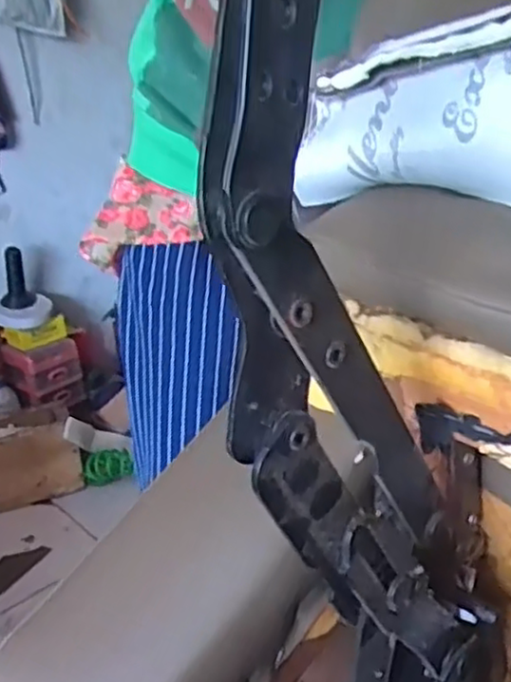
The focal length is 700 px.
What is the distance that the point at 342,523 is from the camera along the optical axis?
11.46 inches

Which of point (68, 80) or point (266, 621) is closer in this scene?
point (266, 621)

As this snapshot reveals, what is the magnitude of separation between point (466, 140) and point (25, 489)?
4.297 ft

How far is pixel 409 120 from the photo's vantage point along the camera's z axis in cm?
34.4

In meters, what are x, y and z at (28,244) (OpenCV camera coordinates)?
(-0.556, -0.234, 1.739)

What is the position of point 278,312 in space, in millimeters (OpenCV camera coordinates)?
(8, -9, 242)

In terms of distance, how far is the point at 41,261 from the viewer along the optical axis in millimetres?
1792

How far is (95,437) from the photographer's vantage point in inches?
60.72

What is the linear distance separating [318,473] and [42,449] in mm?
1263

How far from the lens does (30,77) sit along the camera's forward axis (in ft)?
5.455

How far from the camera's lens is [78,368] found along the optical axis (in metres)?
1.694

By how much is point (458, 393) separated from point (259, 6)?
0.198m

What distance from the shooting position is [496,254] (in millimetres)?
312

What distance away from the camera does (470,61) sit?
1.040 ft

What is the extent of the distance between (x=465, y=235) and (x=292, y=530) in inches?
6.17

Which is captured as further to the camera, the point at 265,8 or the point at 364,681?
the point at 364,681

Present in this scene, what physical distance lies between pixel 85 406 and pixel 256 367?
1462 millimetres

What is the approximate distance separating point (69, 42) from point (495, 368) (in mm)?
1644

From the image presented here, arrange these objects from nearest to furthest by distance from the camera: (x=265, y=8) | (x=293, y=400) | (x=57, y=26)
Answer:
1. (x=265, y=8)
2. (x=293, y=400)
3. (x=57, y=26)

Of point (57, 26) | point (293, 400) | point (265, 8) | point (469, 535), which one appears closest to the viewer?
point (265, 8)

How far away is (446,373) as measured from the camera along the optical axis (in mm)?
324

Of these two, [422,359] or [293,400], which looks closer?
[293,400]

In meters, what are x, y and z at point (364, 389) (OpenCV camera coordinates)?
(0.044, 0.020, 0.283)
